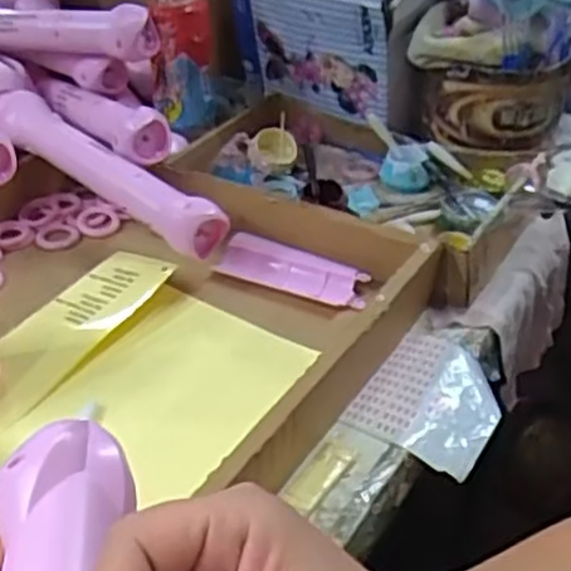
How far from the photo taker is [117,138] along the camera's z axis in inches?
26.75

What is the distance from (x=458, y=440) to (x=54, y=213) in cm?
40.7

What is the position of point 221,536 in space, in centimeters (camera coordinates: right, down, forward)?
(-1.8, 7.1, 23.3)

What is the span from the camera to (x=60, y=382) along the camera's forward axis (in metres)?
0.55

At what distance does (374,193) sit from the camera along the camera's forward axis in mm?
767

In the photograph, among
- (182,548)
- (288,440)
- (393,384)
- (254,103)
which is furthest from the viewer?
(254,103)

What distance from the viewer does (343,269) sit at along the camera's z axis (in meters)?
0.64

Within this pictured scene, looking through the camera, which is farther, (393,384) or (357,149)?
(357,149)

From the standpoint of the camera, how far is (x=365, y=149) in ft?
2.73

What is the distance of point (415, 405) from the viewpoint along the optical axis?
1.789ft

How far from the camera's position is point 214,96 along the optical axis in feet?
2.61

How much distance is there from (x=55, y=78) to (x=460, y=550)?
700mm

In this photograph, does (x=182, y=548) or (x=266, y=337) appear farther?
(x=266, y=337)

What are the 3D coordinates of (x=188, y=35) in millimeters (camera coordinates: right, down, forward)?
(-89, -229, 740)

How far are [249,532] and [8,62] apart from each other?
0.62 metres

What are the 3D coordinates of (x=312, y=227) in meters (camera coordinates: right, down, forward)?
(0.022, -0.048, 0.663)

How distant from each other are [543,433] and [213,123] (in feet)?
1.76

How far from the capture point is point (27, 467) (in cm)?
28.1

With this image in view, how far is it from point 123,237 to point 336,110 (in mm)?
262

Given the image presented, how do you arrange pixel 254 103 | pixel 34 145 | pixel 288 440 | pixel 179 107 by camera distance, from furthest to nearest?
pixel 254 103 > pixel 179 107 > pixel 34 145 > pixel 288 440

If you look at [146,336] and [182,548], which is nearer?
[182,548]

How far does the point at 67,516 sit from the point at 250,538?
0.235ft

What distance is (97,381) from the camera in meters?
0.55
